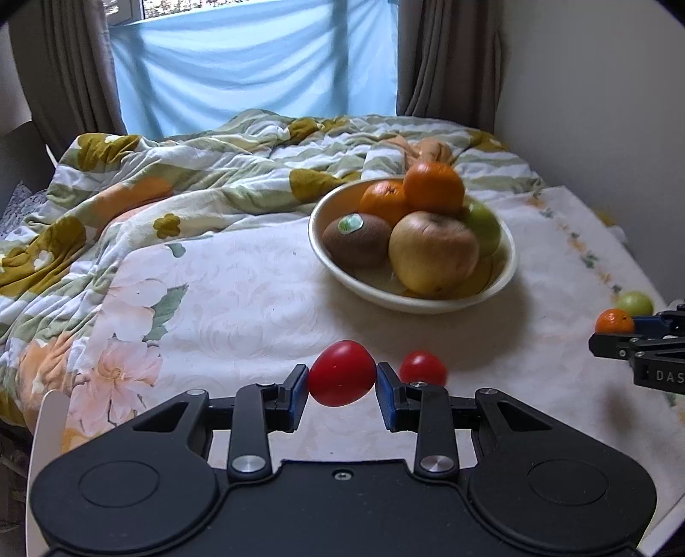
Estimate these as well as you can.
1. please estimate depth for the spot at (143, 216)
approx. 61.5 centimetres
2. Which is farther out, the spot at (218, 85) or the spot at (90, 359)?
the spot at (218, 85)
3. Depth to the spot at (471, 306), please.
approx. 26.1 centimetres
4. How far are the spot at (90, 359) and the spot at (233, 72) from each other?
approx. 137.8 centimetres
